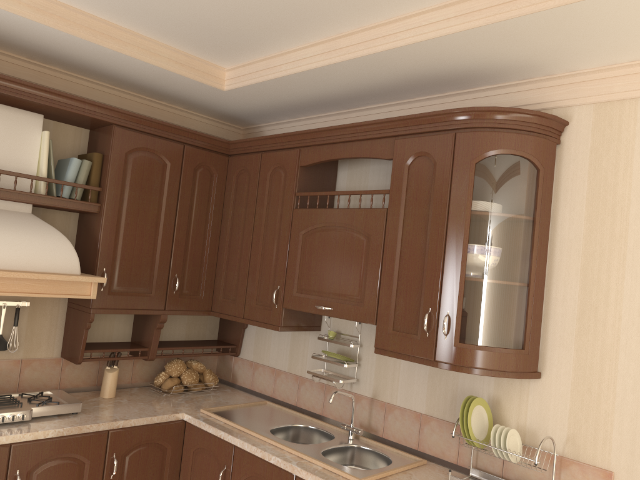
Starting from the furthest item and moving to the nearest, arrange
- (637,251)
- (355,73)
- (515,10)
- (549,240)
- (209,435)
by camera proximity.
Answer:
(209,435) → (355,73) → (549,240) → (637,251) → (515,10)

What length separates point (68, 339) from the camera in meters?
2.88

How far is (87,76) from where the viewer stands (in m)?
2.90

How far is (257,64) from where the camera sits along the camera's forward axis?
269 cm

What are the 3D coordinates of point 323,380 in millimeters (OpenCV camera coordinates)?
(18, 755, 2969)

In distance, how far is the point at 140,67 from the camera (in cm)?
266

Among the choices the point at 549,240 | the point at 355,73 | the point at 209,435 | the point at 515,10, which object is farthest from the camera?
the point at 209,435

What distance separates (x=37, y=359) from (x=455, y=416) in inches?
81.9

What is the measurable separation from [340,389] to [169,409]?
0.88 metres

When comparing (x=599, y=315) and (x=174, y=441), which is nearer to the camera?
(x=599, y=315)

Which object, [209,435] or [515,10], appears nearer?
[515,10]

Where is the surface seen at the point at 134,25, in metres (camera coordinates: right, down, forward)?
(-0.81, -0.94, 2.43)

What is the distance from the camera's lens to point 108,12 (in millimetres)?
2320

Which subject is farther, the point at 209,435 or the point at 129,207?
the point at 129,207

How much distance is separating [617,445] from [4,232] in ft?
8.50

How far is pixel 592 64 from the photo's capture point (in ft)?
6.87

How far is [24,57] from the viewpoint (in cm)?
270

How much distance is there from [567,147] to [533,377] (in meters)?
0.91

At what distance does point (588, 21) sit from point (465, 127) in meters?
0.57

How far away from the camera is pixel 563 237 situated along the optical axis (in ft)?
7.13

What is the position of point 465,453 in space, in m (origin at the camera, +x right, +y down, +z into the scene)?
(0.62, 0.90, 2.35)

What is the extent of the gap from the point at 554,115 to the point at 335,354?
1.46 meters

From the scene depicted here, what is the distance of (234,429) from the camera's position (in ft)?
8.57
